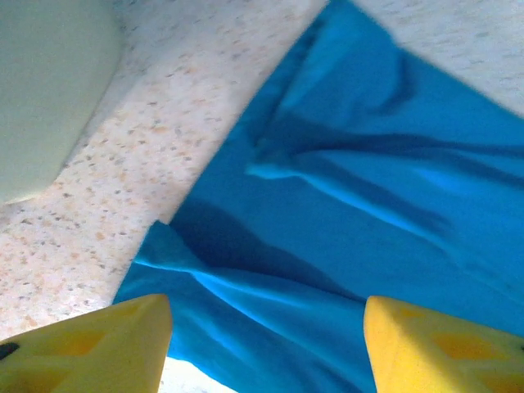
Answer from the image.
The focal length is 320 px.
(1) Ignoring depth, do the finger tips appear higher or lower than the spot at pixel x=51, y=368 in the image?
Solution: Higher.
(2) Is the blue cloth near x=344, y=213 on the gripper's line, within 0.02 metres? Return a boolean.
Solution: False
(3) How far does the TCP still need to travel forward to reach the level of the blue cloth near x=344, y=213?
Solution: 4.0 inches.
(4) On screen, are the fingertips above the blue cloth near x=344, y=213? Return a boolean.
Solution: False.
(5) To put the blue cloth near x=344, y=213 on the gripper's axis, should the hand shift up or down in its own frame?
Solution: Down.
